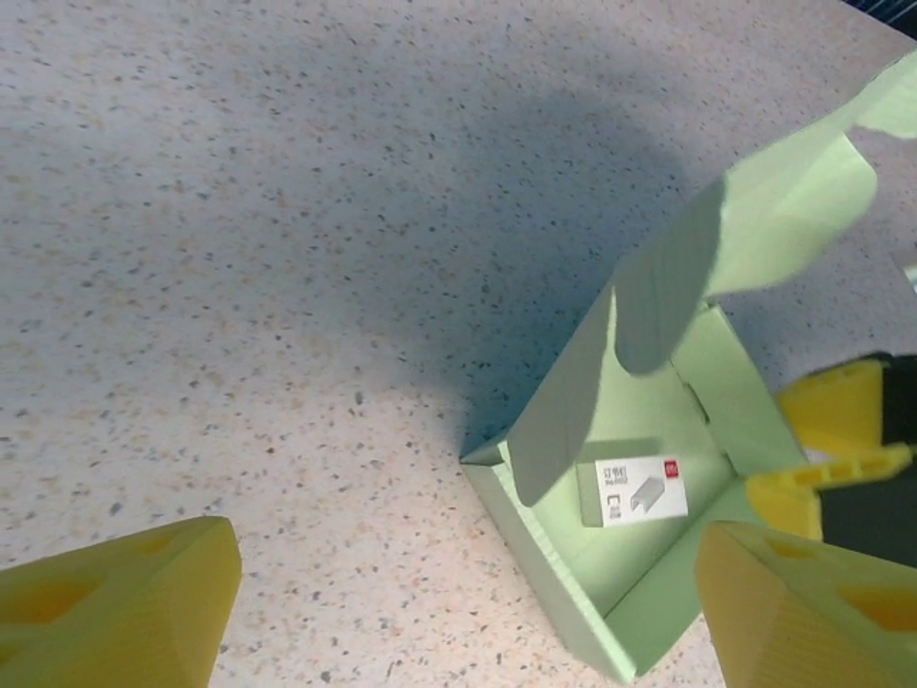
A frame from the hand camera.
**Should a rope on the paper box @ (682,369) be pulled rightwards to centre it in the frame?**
no

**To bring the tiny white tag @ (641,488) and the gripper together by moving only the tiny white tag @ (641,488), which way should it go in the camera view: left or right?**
left

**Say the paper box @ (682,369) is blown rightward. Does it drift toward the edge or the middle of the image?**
the edge

